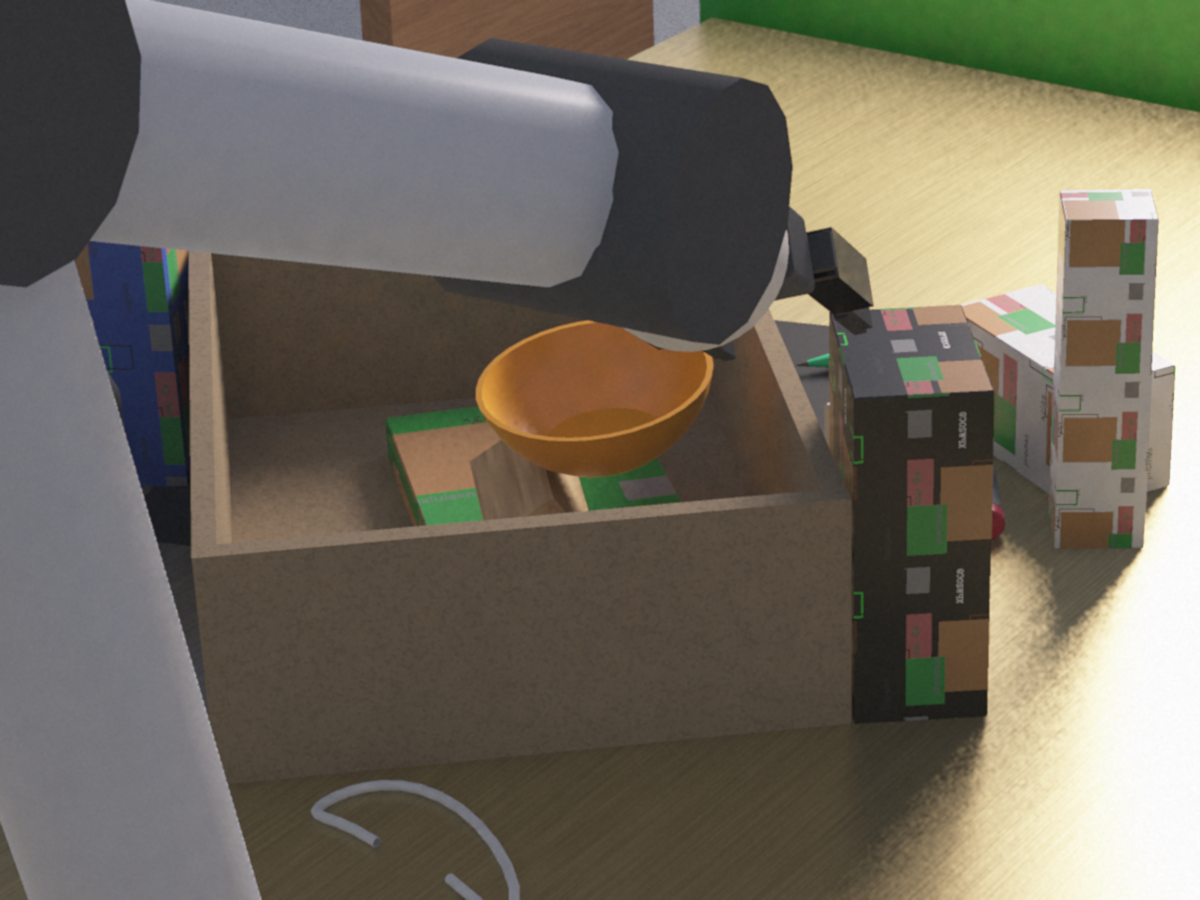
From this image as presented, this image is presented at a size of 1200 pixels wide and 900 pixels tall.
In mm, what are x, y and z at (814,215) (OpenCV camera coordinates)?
(141, -155, 2032)

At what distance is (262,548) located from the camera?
1385mm

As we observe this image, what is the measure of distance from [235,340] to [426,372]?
11.2 cm

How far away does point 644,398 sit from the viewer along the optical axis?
5.162 ft

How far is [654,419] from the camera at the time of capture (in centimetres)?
156.2

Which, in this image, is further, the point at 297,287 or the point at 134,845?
the point at 297,287

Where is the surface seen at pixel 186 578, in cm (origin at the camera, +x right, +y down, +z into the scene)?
(-21.7, 6.7, 161.5)

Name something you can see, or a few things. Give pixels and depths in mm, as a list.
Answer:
- bowl (592, 398): 1581 mm

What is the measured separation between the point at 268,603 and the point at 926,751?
313 mm

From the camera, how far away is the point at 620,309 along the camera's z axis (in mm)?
1016

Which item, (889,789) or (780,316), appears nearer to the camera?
(889,789)

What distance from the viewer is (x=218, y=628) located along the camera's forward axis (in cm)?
139.6

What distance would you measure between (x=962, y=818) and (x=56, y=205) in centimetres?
70.4

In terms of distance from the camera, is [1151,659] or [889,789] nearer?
[889,789]

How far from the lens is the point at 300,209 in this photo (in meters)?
0.887

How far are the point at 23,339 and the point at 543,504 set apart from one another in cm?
70.9

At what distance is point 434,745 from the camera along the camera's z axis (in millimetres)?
1437

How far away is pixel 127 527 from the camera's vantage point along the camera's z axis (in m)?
0.870
